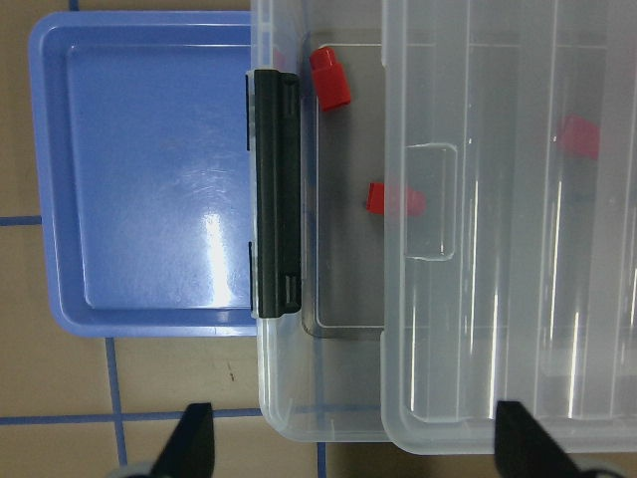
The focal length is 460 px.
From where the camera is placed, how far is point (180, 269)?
0.511 meters

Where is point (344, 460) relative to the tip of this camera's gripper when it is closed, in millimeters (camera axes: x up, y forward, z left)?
(-206, 387, -15)

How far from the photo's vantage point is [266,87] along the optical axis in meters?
0.318

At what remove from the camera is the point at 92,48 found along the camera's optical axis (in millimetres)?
476

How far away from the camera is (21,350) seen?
525 millimetres

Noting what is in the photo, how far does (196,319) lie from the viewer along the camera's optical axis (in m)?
0.508

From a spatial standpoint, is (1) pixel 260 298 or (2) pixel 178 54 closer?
(1) pixel 260 298

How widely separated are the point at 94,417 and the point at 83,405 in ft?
0.063

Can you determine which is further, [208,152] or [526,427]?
[208,152]

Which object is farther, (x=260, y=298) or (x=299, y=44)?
(x=299, y=44)

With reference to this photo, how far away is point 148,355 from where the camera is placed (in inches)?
20.76

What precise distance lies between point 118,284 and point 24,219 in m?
0.124

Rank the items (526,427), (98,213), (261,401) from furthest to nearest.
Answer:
1. (98,213)
2. (261,401)
3. (526,427)

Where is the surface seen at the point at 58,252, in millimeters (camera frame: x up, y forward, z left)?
(-15, 483, 278)

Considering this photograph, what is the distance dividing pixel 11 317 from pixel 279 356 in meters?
0.358

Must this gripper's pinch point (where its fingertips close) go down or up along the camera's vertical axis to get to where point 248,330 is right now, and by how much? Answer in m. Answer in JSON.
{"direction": "down", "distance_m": 0.041}

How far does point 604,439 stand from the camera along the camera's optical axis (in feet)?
1.056

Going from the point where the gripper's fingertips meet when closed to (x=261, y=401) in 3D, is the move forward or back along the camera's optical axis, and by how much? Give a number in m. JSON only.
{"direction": "forward", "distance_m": 0.200}

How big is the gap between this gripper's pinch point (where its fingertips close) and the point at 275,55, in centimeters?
25.2

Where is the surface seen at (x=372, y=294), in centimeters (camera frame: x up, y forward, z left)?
(-6.2, 51.5, -5.6)

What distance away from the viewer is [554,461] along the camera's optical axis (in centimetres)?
11.0

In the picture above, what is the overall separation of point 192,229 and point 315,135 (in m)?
0.168

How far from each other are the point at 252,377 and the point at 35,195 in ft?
1.026

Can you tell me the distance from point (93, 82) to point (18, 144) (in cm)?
10.7

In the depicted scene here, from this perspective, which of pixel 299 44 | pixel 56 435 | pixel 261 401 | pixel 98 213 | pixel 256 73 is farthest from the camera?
pixel 56 435

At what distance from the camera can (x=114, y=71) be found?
48.0cm

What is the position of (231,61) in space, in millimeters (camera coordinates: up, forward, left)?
(185, 480, 95)
